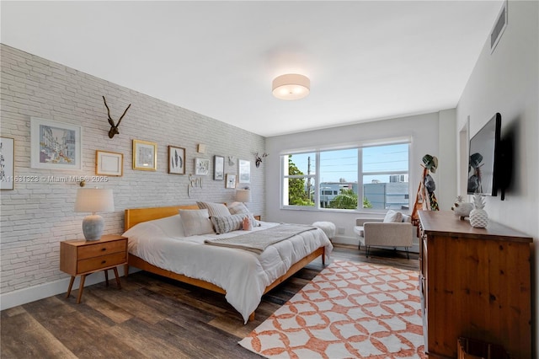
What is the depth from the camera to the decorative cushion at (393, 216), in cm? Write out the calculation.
Edge pixels: (383, 219), (403, 219)
Physical size parallel to the image plane ≈ 36.3 cm
Apparent size = 403 - 383 = 20 px
Focal length ≈ 240 px
Depth = focal length × physical size / apparent size = 240 × 36.3 / 20 = 435.6 cm
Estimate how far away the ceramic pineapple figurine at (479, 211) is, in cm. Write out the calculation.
Edge pixels: (480, 193), (478, 228)
Physical size parallel to the image plane ≈ 21.7 cm
Apparent size = √((480 - 478)² + (228 - 193)²) = 35 px
Depth = focal length × physical size / apparent size = 240 × 21.7 / 35 = 148.8 cm
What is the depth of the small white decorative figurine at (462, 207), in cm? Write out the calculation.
Edge pixels: (469, 202), (460, 219)
Physical size parallel to the image plane ≈ 15.9 cm
Apparent size = √((469 - 460)² + (219 - 202)²) = 19 px
Depth = focal length × physical size / apparent size = 240 × 15.9 / 19 = 200.8 cm
